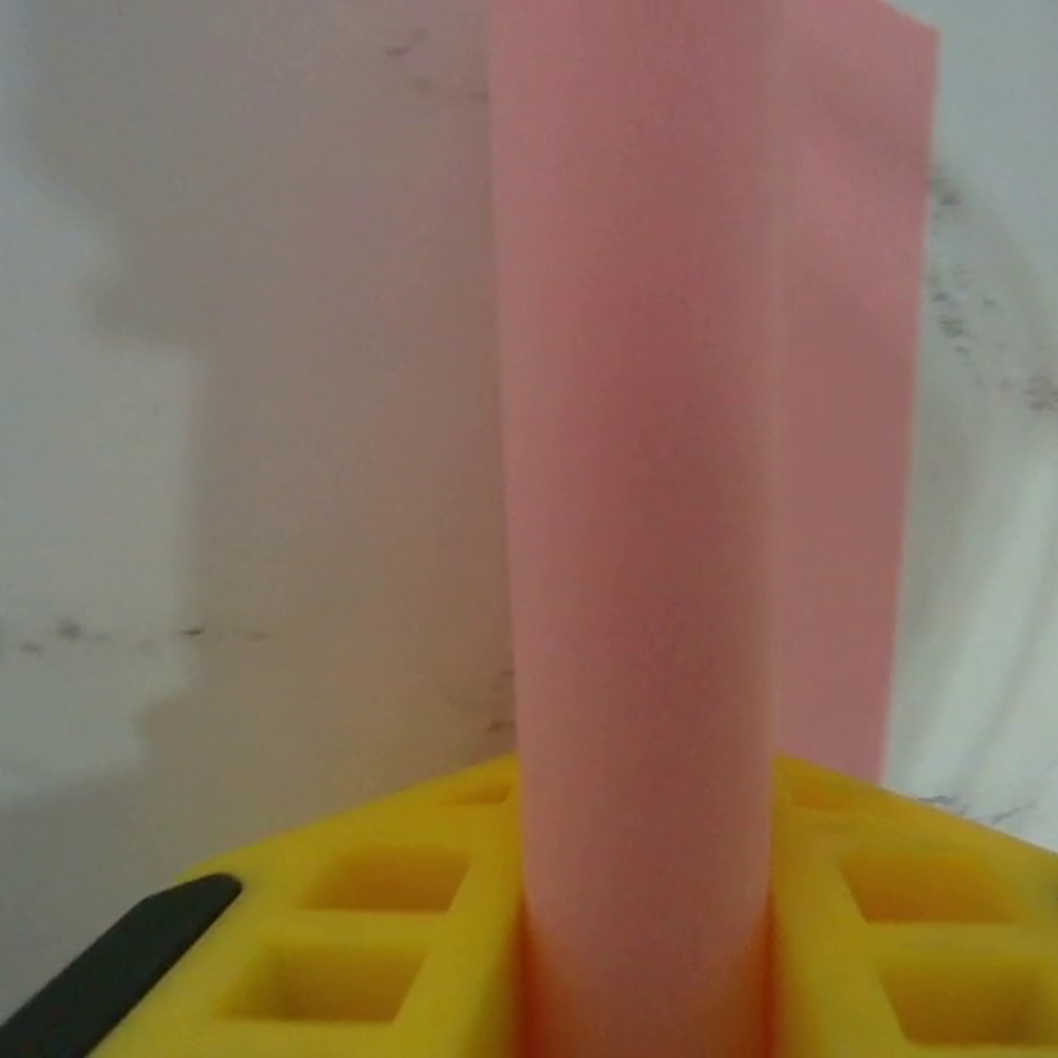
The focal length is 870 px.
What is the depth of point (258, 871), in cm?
6.5
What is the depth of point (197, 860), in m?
0.08
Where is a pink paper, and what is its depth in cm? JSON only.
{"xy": [635, 133], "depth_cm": 5.2}
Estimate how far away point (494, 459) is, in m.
0.09
